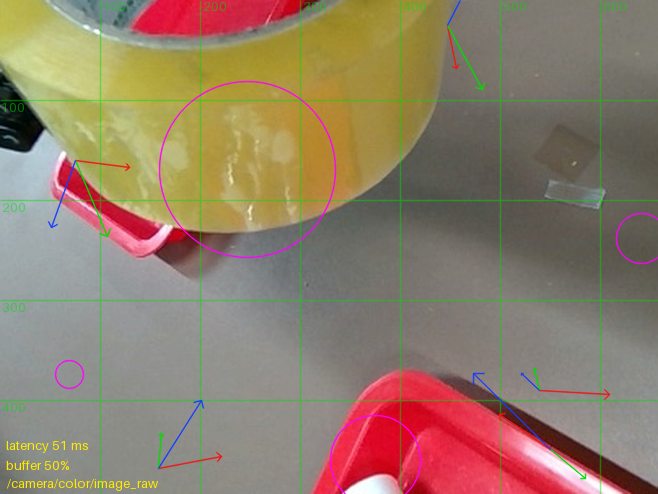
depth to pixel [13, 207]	810 millimeters
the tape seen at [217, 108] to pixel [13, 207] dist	789 millimeters
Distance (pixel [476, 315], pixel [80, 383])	384 millimeters
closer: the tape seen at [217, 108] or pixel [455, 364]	the tape seen at [217, 108]
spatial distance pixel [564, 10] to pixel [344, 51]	296 millimeters
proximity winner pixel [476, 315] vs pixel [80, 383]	pixel [476, 315]
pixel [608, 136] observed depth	314 millimeters
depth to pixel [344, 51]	116 millimeters
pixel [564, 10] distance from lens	357 millimeters
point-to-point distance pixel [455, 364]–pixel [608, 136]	143 millimeters
